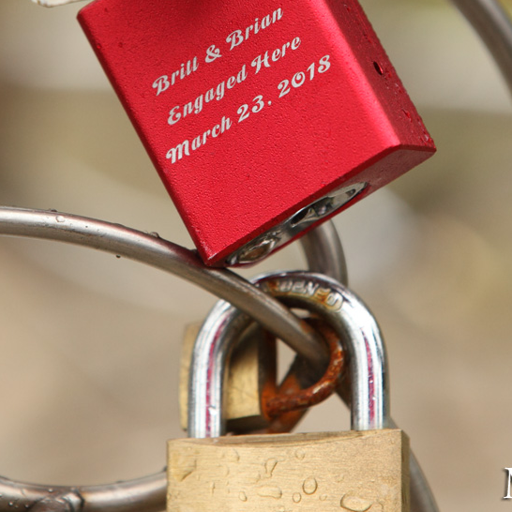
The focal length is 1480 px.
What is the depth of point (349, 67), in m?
0.22
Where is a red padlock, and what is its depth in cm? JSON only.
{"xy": [251, 64], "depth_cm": 22.0}
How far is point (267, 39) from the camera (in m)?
0.22
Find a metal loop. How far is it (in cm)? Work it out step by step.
Location: (313, 301)
Opposite edges: (191, 366), (380, 335)
Span in the image = sqrt((380 - 191)^2 + (366 - 335)^2) = 192 px
Real span ≈ 3.0 cm
Distance = focal length * real span / span in the image = 1480 * 3.0 / 192 = 23.1 cm
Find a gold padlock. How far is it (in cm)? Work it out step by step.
Location: (236, 379)
Opposite edges: (198, 321), (257, 428)
Span in the image = sqrt((257 - 198)^2 + (428 - 321)^2) = 122 px
Real span ≈ 2.0 cm
Distance = focal length * real span / span in the image = 1480 * 2.0 / 122 = 24.3 cm
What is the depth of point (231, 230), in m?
0.22
